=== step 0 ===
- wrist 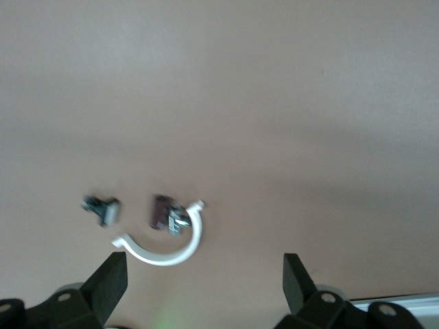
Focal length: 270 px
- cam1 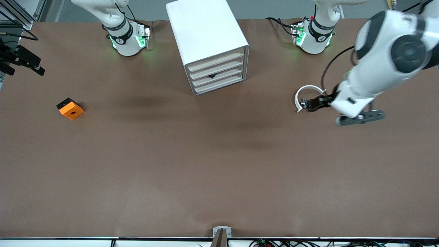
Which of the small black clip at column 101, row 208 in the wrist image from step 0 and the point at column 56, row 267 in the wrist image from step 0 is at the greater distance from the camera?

The point at column 56, row 267 in the wrist image from step 0 is further.

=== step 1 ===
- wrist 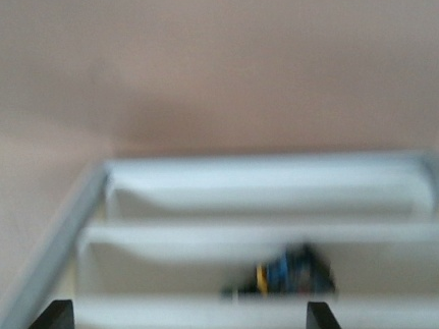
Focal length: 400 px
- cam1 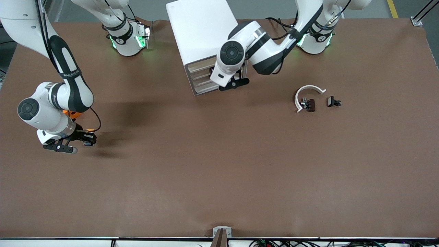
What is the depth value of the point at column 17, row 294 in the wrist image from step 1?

Roughly 0.210 meters.

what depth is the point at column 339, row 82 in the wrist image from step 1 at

The depth is 0.294 meters.

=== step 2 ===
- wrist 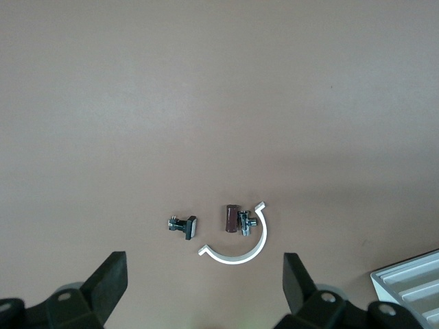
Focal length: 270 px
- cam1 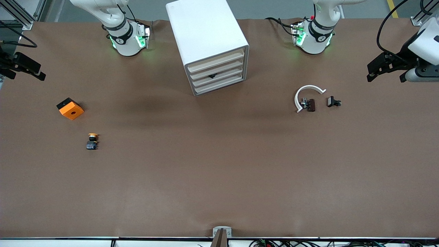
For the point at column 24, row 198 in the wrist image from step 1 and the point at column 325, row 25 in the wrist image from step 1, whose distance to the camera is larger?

Probably the point at column 24, row 198 in the wrist image from step 1.

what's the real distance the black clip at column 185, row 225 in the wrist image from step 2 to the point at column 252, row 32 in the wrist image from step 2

Straight line: 0.464 meters.

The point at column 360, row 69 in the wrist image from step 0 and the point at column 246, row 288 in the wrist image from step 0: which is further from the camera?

Farther: the point at column 246, row 288 in the wrist image from step 0

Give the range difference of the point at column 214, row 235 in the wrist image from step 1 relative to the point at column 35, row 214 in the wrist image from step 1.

Roughly -0.122 meters.

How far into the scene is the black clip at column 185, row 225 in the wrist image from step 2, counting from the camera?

It's about 0.632 meters away.

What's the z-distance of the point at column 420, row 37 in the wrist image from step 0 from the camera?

The depth is 0.402 meters.

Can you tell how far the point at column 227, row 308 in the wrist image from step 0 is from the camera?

0.579 meters, roughly.

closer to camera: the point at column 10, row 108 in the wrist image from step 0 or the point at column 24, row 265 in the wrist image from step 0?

The point at column 10, row 108 in the wrist image from step 0, I think.

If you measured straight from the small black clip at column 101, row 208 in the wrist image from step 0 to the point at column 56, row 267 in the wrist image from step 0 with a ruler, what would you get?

I get 0.209 meters.

